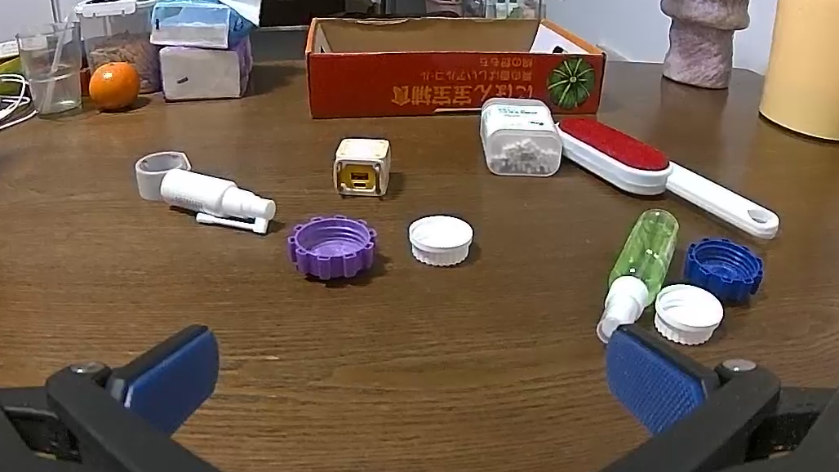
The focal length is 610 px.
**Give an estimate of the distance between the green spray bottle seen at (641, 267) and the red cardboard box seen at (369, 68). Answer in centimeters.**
They're about 37.8 centimeters apart.

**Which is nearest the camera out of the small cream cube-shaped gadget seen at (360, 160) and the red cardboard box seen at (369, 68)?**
Should be the small cream cube-shaped gadget.

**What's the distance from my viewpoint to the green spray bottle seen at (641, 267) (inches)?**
Close to 13.6 inches.

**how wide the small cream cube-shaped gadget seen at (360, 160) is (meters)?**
About 0.043 meters, judging by the image.

